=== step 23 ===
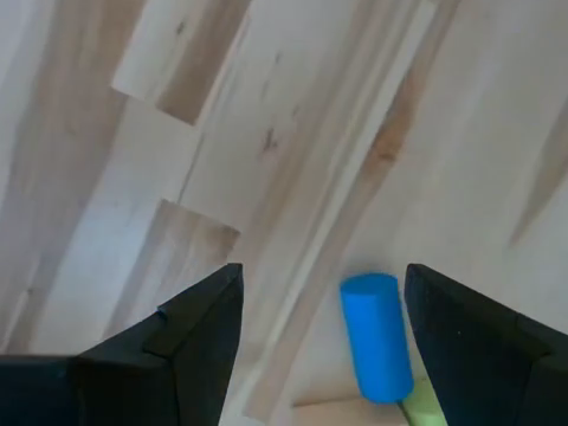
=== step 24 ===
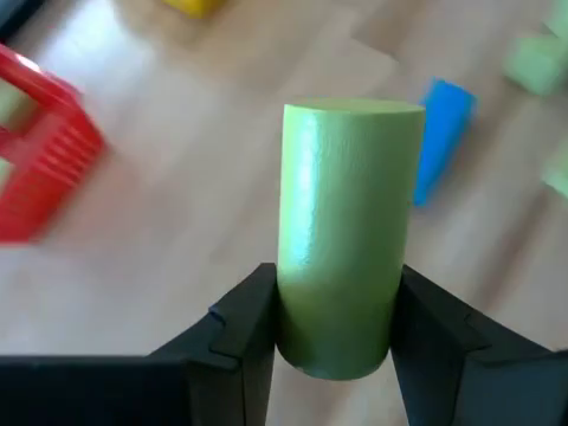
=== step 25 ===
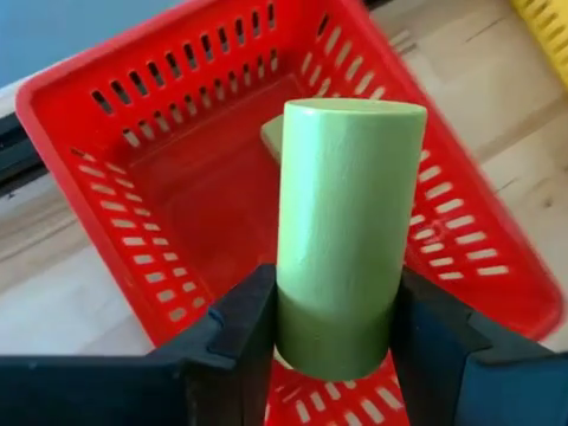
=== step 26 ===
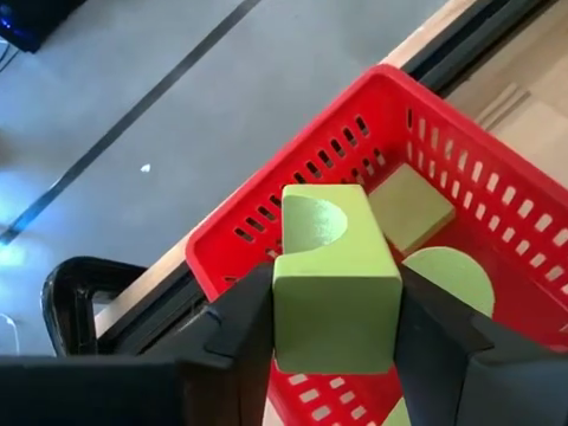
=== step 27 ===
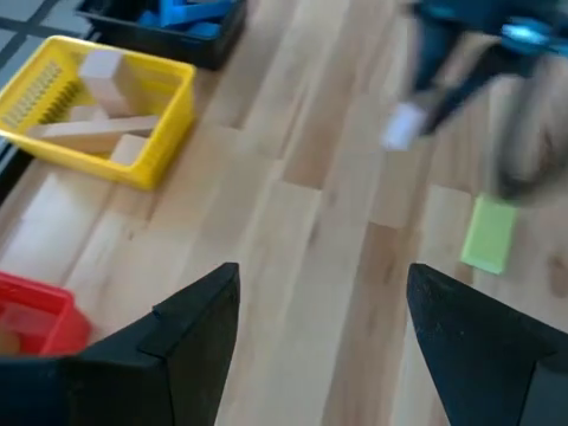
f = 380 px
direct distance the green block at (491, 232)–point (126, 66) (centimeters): 32.7
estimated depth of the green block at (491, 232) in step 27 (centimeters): 29.4
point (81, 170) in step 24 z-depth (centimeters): 27.1
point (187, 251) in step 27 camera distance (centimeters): 32.1
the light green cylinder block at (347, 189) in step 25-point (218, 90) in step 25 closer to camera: light green cylinder block at (347, 189) in step 25
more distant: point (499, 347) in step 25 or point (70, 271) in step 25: point (70, 271) in step 25
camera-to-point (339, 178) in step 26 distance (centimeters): 17.8
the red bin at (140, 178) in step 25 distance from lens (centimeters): 17.0
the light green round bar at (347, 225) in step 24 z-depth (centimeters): 7.7
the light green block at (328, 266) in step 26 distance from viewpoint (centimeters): 8.8
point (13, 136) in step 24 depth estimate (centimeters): 29.1
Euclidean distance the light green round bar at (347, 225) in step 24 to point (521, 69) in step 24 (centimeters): 22.8
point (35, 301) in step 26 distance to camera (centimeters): 141.9
